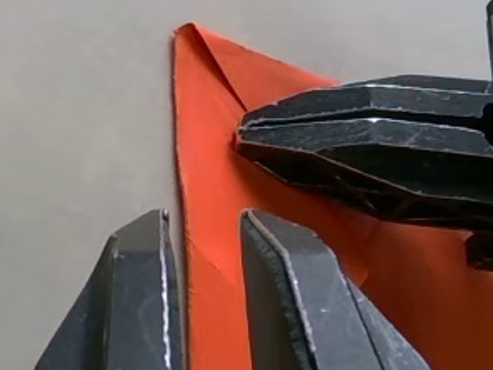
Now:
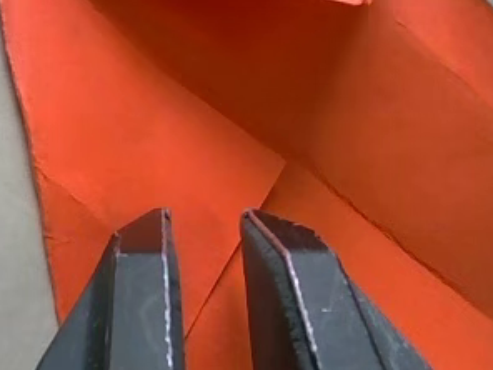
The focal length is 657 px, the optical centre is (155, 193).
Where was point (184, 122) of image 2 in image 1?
hidden
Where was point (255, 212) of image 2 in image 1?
on the gripper
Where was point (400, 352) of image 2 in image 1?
on the gripper
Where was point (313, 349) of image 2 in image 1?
on the gripper
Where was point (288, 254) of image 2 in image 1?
on the gripper
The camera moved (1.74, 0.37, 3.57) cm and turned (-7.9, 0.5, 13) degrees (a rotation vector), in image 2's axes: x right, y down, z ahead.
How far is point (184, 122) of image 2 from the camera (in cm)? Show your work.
Same point in image 1: hidden, so can't triangulate
Estimated depth ~ 11.8 cm
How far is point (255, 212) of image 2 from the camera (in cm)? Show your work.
Same point in image 1: it moves with the camera, so can't triangulate
Estimated depth ~ 8.9 cm
